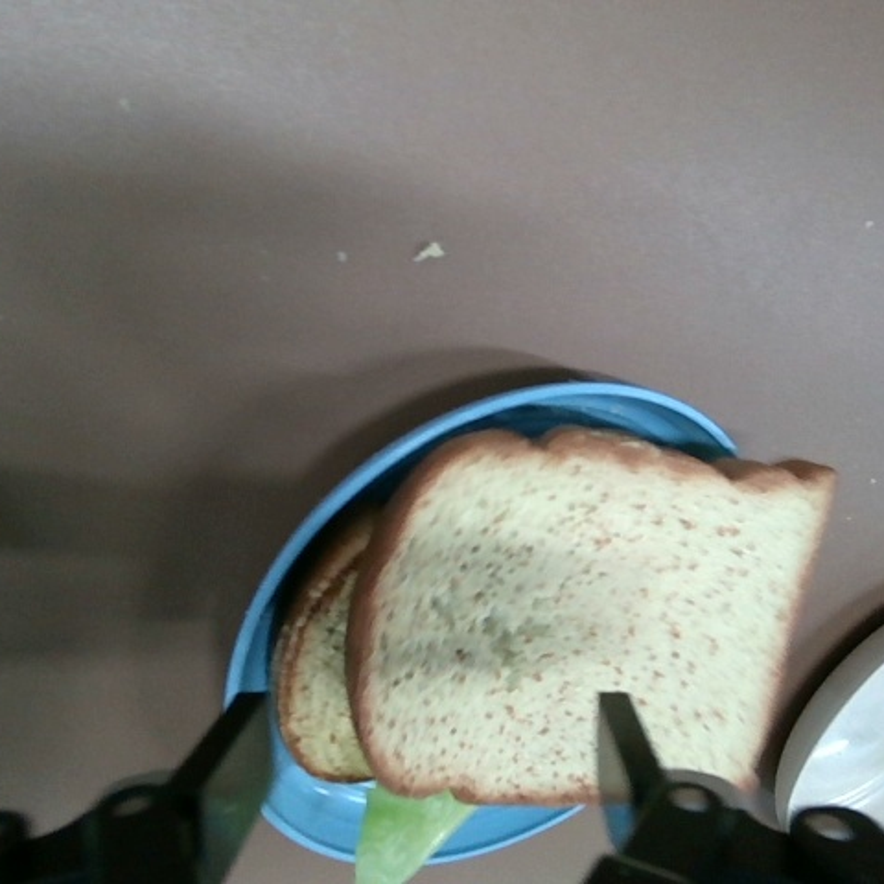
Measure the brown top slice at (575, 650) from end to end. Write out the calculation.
Real size ≈ 12.1 cm
Endpoints: (550, 805), (611, 431)
Size in the image = sqrt((611 - 550)^2 + (805 - 431)^2) = 379 px
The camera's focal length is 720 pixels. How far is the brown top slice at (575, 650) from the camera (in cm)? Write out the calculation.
Distance from the camera = focal length * real size / size in the image = 720 * 12.1 / 379 = 23.0 cm
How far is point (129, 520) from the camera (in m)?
0.196
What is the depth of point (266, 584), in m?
0.201
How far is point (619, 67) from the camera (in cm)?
19.9
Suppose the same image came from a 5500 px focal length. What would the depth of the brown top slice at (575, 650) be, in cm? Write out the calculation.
Distance from the camera = focal length * real size / size in the image = 5500 * 12.1 / 379 = 175.6 cm
